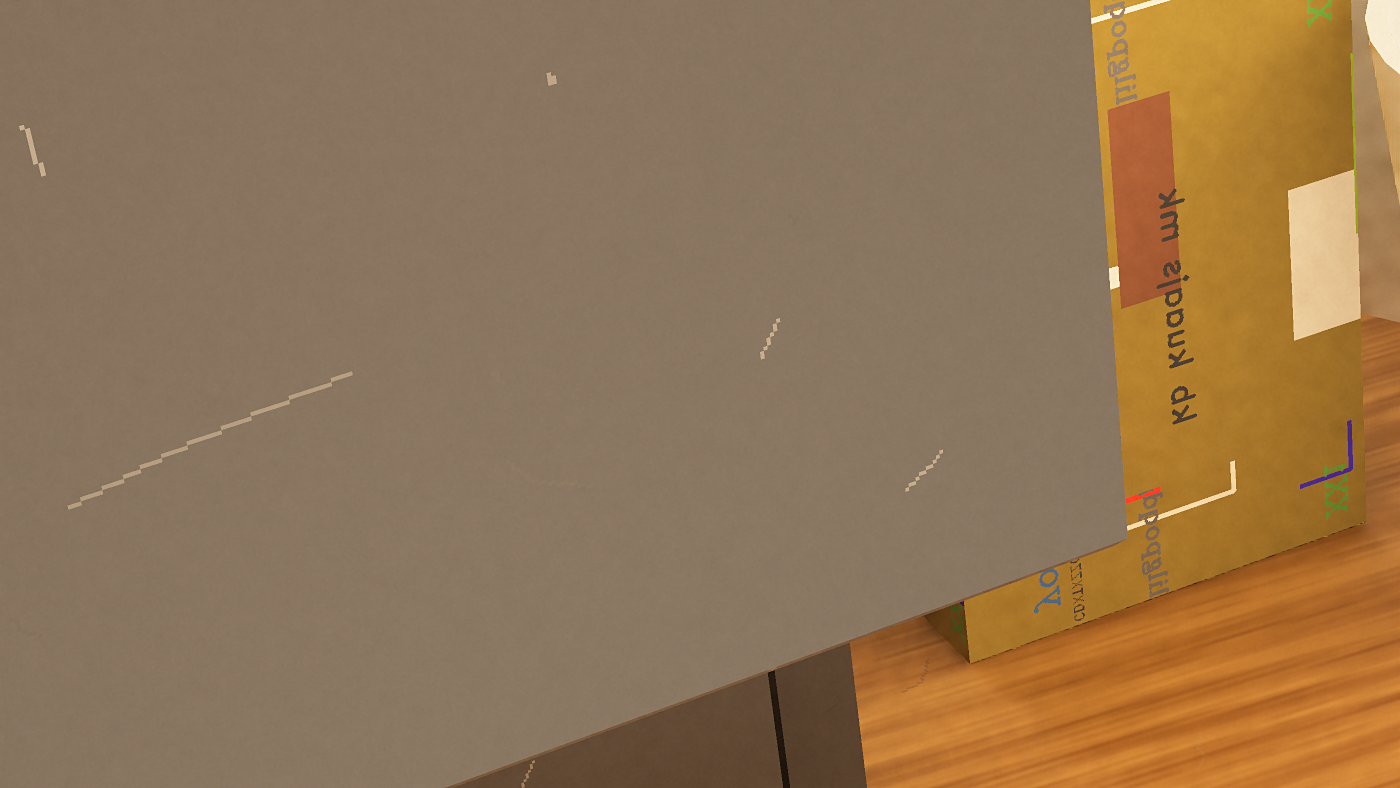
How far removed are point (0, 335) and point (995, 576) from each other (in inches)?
3.87

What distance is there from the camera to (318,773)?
0.289 meters

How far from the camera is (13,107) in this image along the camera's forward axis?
0.253 meters

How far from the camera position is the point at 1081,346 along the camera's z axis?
305 millimetres

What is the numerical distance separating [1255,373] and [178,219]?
0.274m

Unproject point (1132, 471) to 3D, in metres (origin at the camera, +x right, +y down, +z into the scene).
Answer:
(0.064, 0.012, 0.505)

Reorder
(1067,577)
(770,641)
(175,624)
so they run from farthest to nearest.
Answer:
1. (1067,577)
2. (770,641)
3. (175,624)

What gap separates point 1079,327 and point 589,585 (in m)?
0.050

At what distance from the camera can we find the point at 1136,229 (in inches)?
19.17

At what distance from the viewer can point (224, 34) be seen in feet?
0.847

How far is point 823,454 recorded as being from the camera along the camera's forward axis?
11.74 inches

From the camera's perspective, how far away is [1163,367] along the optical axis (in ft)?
1.639

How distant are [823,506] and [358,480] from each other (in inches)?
1.75

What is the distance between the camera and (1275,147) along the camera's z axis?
19.34 inches

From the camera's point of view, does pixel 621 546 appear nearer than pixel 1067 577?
Yes

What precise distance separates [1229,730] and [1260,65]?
0.312ft

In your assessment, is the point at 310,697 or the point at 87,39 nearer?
the point at 87,39

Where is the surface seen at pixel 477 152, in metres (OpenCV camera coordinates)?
(-0.018, -0.019, 0.271)

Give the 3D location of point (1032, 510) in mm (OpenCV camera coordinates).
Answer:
(30, 11, 311)

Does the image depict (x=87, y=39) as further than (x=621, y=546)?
No

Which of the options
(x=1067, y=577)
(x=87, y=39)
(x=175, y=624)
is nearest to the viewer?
(x=87, y=39)

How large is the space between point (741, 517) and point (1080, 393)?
0.113 feet

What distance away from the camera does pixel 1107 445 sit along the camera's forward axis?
31.1 cm
